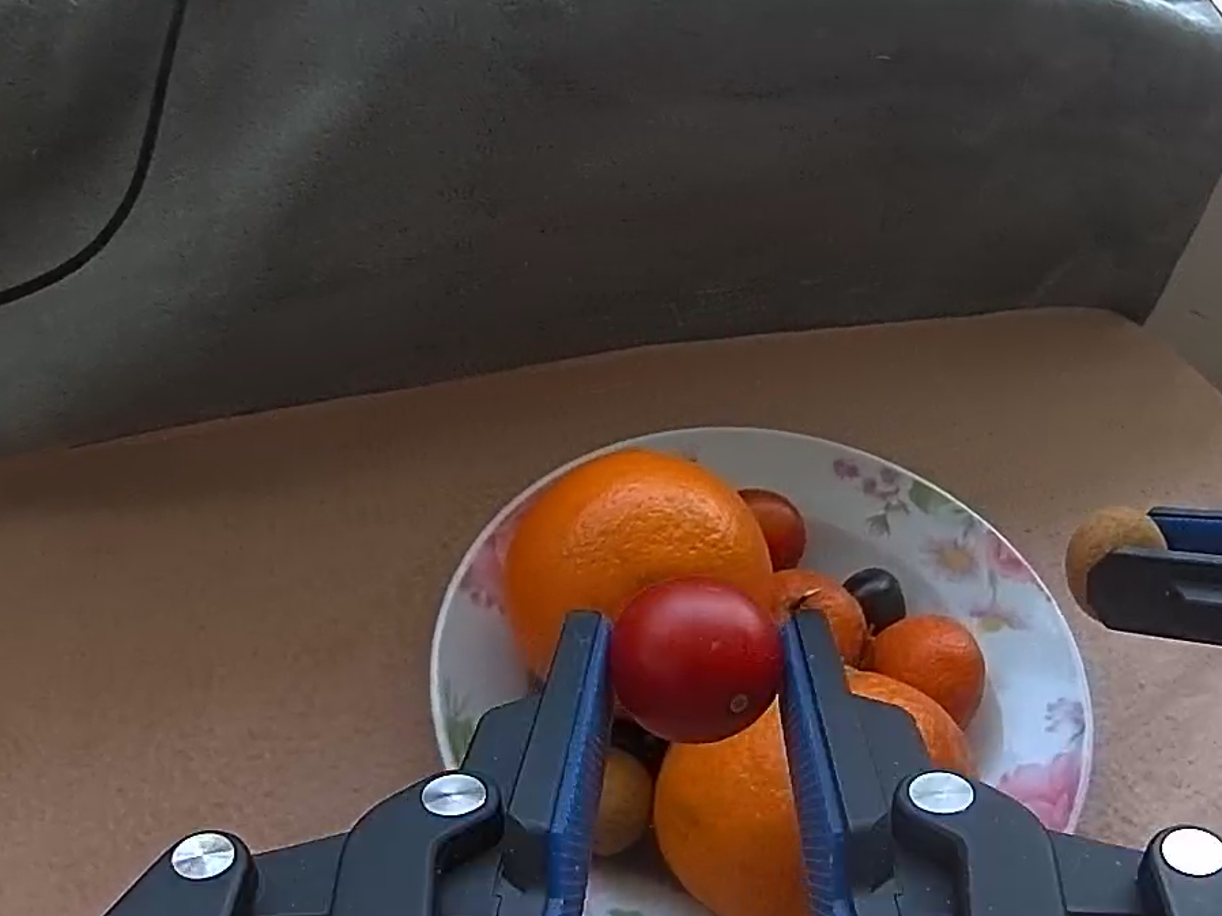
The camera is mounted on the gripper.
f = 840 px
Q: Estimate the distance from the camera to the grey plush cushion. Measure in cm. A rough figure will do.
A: 23
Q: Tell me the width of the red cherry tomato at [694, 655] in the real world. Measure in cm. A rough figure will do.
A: 2
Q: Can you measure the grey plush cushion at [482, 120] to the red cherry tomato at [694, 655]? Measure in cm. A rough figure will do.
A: 18
